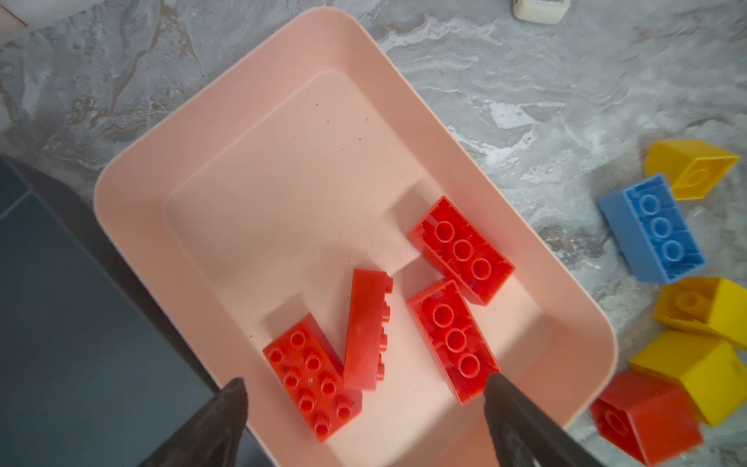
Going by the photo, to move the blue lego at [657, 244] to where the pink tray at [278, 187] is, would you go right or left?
left
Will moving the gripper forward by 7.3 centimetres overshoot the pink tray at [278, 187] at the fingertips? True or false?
false
